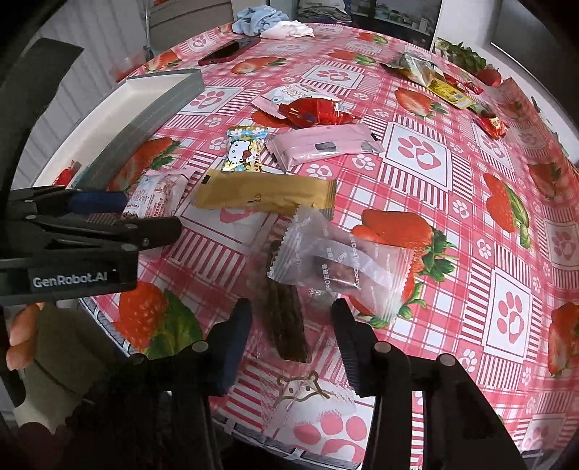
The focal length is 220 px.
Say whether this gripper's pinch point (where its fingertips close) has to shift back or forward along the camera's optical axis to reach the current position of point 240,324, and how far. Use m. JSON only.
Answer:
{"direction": "back", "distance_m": 0.041}

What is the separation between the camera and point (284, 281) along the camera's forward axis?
0.367 ft

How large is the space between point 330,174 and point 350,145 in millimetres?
32

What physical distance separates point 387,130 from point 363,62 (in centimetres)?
22.1

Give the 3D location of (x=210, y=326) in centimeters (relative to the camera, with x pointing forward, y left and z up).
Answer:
(12.0, 4.8, -4.7)

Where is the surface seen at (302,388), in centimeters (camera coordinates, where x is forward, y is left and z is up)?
(10.5, -0.6, -7.8)

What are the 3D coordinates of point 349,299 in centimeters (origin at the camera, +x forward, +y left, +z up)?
(12.7, -3.4, -3.1)

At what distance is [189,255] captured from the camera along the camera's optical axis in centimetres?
14.0

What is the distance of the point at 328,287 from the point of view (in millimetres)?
113

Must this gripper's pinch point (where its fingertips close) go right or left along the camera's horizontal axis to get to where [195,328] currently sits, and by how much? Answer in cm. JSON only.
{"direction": "left", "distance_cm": 5.9}

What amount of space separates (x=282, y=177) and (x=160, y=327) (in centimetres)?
12.8

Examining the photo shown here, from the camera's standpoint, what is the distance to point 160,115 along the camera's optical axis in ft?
0.629

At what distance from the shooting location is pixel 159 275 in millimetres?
133

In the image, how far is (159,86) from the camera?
0.792ft

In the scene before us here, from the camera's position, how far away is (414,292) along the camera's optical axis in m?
0.127

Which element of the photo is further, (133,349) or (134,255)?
(133,349)

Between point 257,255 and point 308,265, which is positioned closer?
point 308,265

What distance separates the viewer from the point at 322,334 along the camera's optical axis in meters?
0.119

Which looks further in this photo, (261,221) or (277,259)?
(261,221)

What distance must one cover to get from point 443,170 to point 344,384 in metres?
0.199

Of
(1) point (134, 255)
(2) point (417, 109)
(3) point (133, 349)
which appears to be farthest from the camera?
(2) point (417, 109)

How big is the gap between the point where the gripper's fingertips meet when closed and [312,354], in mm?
30

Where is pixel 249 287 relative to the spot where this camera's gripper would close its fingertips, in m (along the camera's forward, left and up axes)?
(0.002, 0.027, 0.013)

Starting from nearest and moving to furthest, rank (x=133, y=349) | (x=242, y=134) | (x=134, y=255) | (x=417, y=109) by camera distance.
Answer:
(x=134, y=255)
(x=133, y=349)
(x=242, y=134)
(x=417, y=109)

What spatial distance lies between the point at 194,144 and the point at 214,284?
0.463 feet

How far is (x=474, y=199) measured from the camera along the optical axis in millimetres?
156

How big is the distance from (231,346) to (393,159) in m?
0.187
